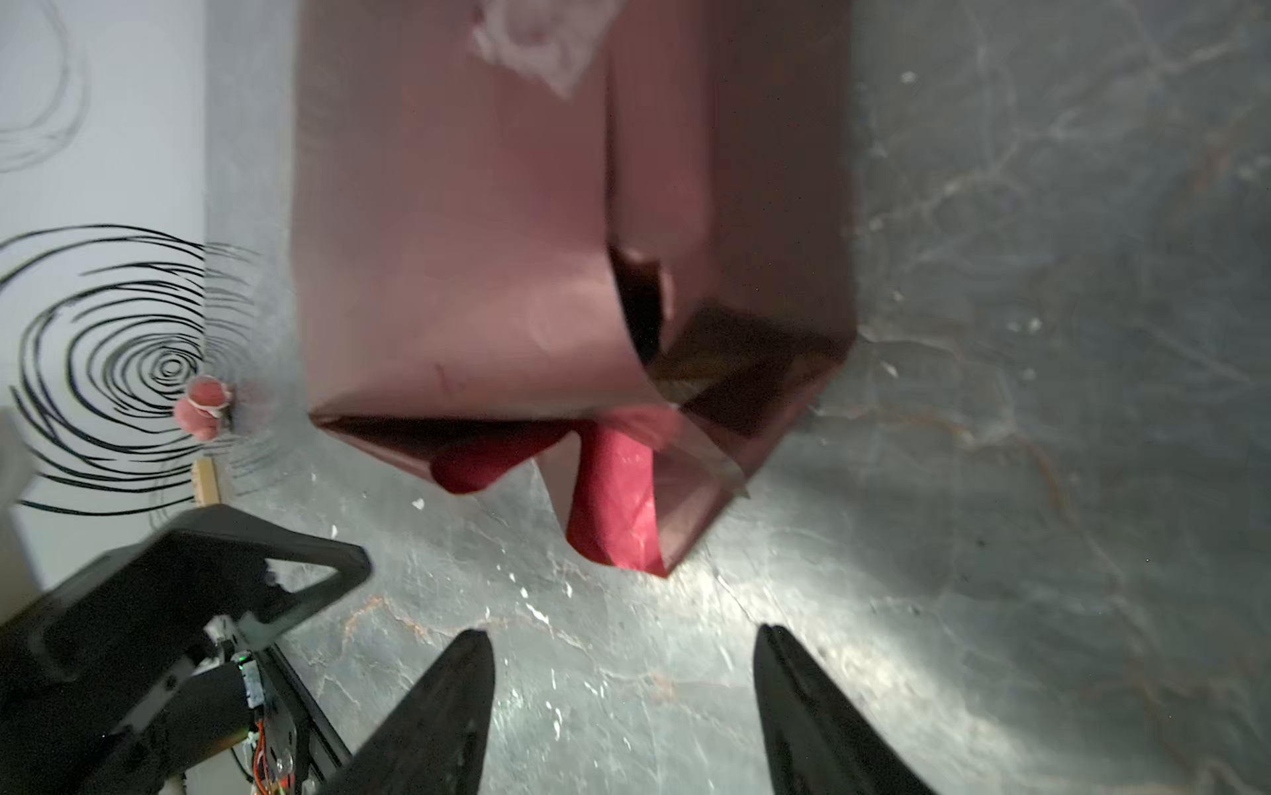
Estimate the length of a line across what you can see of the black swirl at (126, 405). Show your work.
Actual span ≈ 31.6 cm
Edge pixels: (126, 226), (126, 514)
Span in pixels = 514 - 226 = 288 px
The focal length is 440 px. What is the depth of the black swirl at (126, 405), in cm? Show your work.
Distance from the camera = focal length × actual span / span in pixels = 440 × 31.6 / 288 = 48.3 cm
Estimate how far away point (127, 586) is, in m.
0.171
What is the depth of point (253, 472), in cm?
41.7
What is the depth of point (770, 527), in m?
0.130
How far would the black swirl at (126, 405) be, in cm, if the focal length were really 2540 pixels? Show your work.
Distance from the camera = focal length × actual span / span in pixels = 2540 × 31.6 / 288 = 278.7 cm
